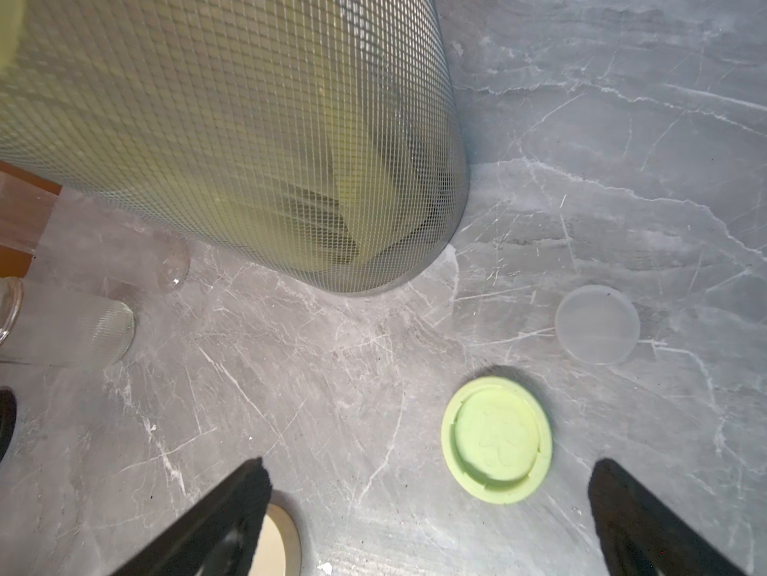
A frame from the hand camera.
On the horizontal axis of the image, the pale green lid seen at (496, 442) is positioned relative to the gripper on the right.
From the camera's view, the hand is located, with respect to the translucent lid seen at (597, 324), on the left.
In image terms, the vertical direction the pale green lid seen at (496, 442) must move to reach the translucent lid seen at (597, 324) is up.
